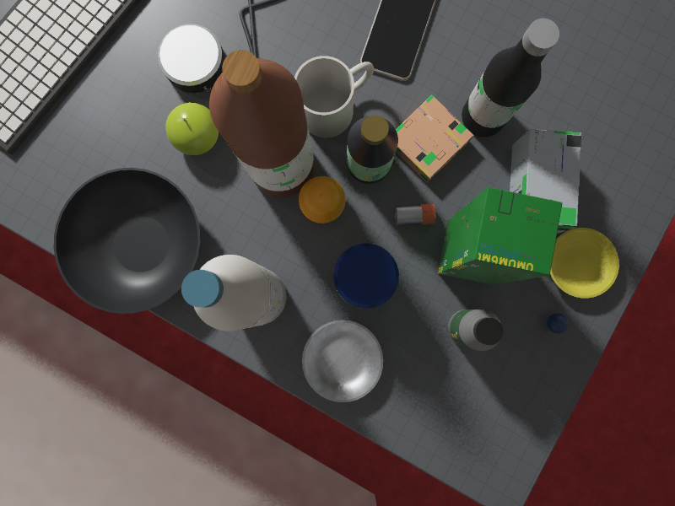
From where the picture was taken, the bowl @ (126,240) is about 75cm away.
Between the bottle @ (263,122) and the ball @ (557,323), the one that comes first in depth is the bottle.
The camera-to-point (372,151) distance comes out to 64cm.
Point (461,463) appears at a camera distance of 72cm.
